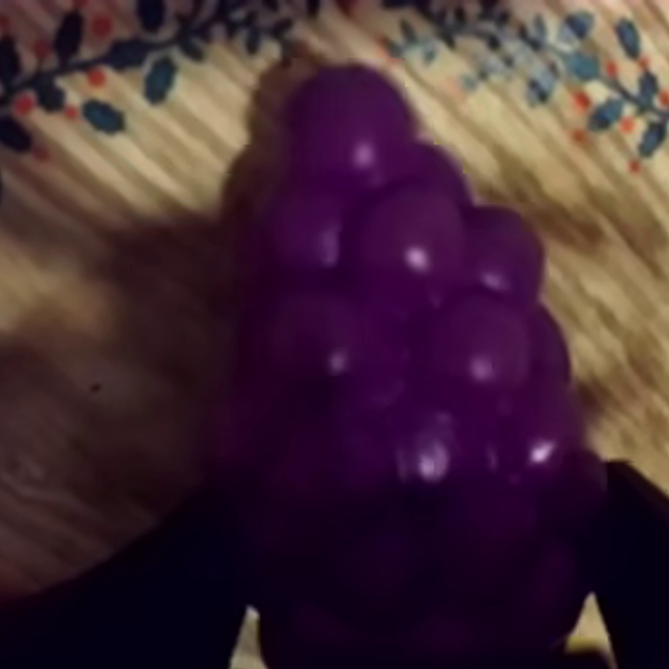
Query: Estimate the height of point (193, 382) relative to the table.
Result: About 0.0 cm
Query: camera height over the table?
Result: About 12.8 cm
